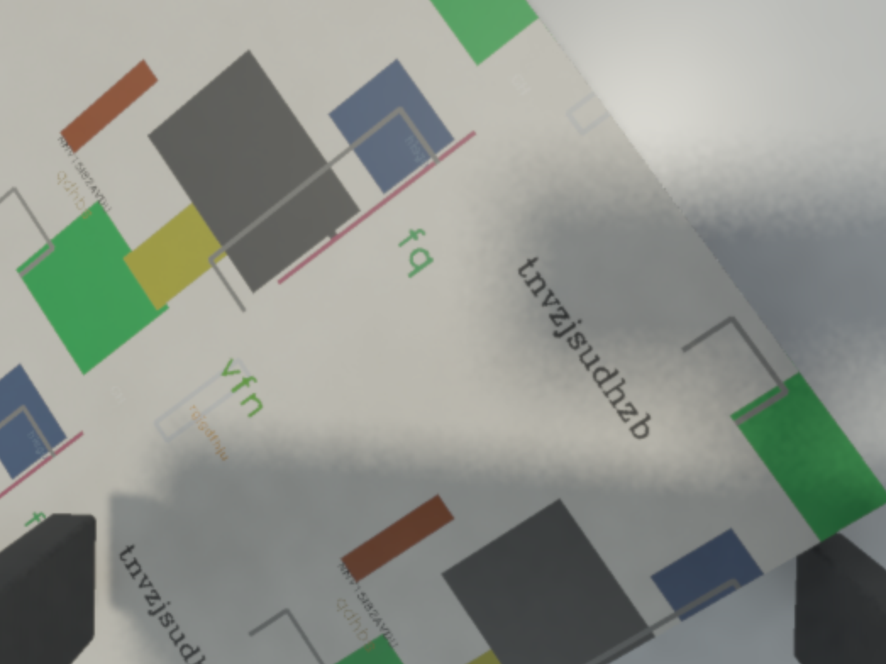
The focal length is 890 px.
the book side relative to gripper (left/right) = left
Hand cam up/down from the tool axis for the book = up
